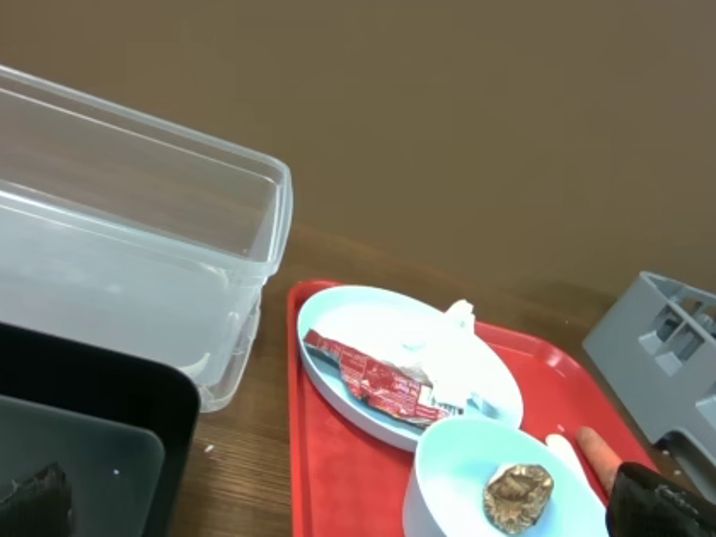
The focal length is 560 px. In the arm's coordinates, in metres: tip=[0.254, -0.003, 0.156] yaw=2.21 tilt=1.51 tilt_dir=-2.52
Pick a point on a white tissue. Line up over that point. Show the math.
White tissue: at (456, 336)
Going straight down, the gripper lands: below the picture
Error right in the picture ~ 0.156 m
Error up in the picture ~ 0.336 m
Picture right, in the arm's axes = (cos(yaw), sin(yaw)) = (cos(2.21), sin(2.21)) = (-0.597, 0.803)
Picture up, in the arm's axes = (-sin(yaw), cos(yaw)) = (-0.803, -0.597)
Move = error right * picture right + error up * picture up = 0.156 * (-0.597, 0.803) + 0.336 * (-0.803, -0.597) = (-0.363, -0.075) m
Goal = tip + move = (0.254, -0.003) + (-0.363, -0.075) = (-0.109, -0.078) m
Distance to move = sqrt((-0.363)**2 + (-0.075)**2) = 0.371 m
Already lined up (within 0.02 m)? 0.371 >= 0.02, so no
